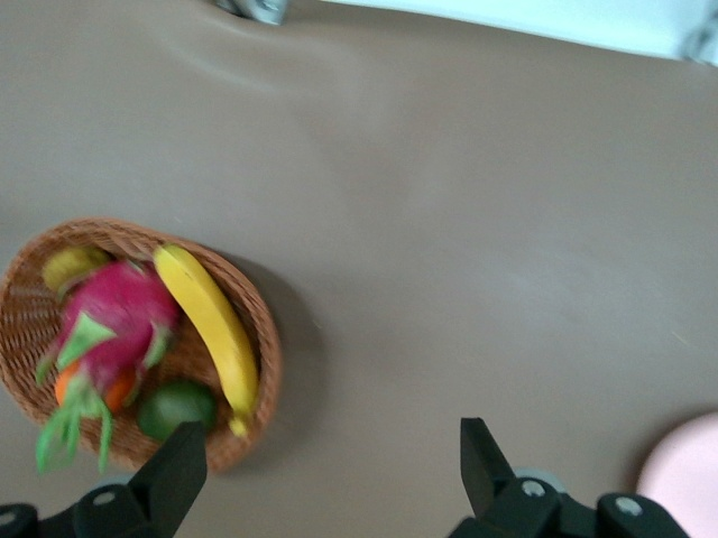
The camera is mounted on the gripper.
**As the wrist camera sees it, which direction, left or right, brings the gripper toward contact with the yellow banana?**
left

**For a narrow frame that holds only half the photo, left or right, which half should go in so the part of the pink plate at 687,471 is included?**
right

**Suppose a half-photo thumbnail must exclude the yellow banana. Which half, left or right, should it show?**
right

